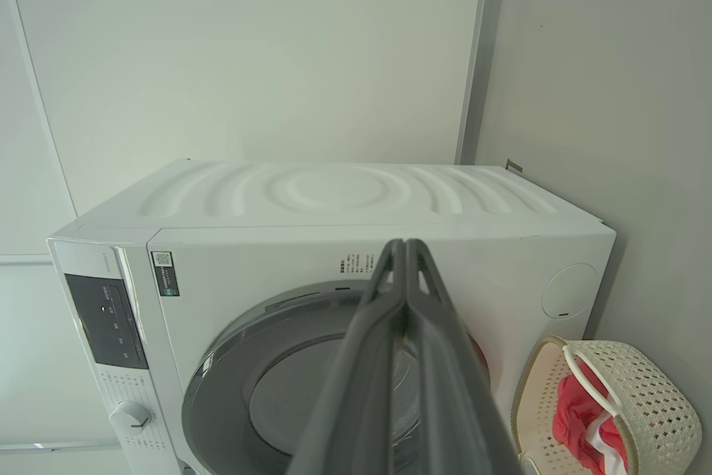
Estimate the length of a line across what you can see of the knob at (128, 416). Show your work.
Real size: about 6.0 cm
Opposite edges: (116, 406), (142, 429)
Size in the image = sqrt((142 - 116)^2 + (429 - 406)^2) = 35 px
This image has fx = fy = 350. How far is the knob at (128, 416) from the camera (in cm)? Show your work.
Depth = focal length * real size / size in the image = 350 * 6.0 / 35 = 60.0 cm
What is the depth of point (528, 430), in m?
0.621
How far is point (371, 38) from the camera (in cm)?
92.3
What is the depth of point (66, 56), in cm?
84.0
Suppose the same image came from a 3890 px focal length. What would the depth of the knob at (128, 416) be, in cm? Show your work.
Depth = focal length * real size / size in the image = 3890 * 6.0 / 35 = 666.9 cm
